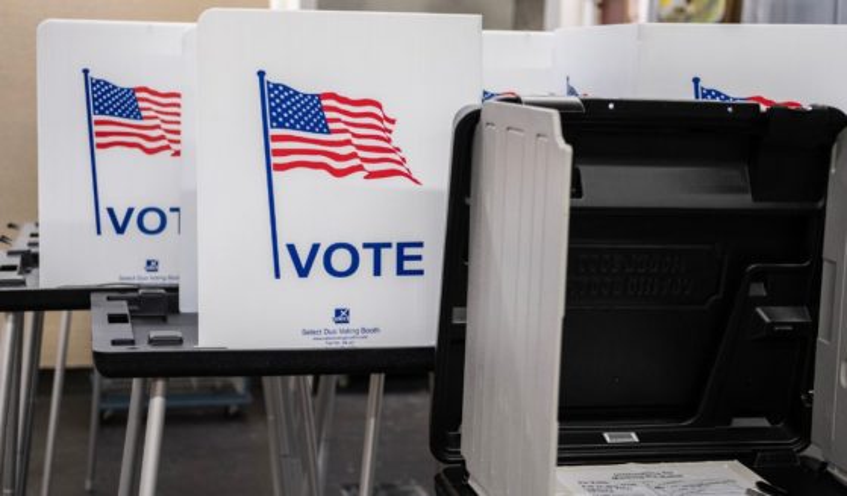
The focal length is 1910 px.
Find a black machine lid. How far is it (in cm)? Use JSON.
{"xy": [670, 281], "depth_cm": 279.5}
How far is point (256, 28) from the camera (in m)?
2.878
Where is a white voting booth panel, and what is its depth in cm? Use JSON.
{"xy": [328, 173], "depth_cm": 293.2}
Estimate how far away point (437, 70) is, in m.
2.958
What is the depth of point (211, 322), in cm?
294.6
